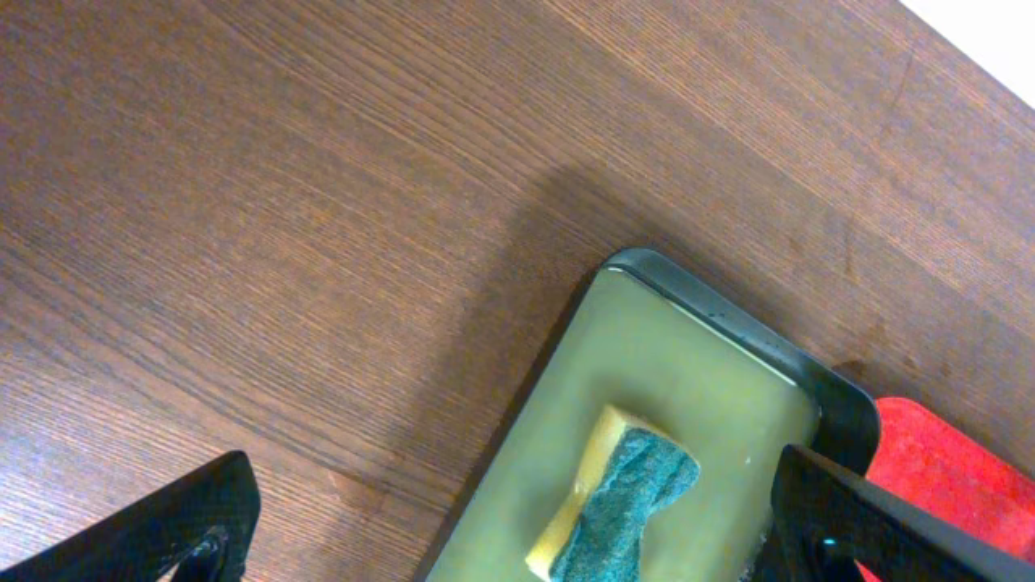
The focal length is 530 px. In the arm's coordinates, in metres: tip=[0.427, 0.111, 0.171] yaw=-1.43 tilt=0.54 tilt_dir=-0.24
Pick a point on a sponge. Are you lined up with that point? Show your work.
Sponge: pixel (637, 471)
Spot straight below the gripper: (438, 371)
Gap right in the picture ≈ 0.099 m
Gap up in the picture ≈ -0.049 m
Picture right, in the arm's axes = (cos(yaw), sin(yaw)) = (cos(-1.43), sin(-1.43)) = (0.140, -0.990)
Picture up, in the arm's axes = (-sin(yaw), cos(yaw)) = (0.990, 0.140)
Move = gap right × picture right + gap up × picture up = 0.099 × (0.140, -0.990) + (-0.049) × (0.990, 0.140) = (-0.035, -0.105) m
Target = tip + move = (0.427, 0.111) + (-0.035, -0.105) = (0.392, 0.006) m
Length of the move = √((-0.035)² + (-0.105)²) = 0.111 m
Lined up (within 0.02 m)? 0.111 ≥ 0.02, so no
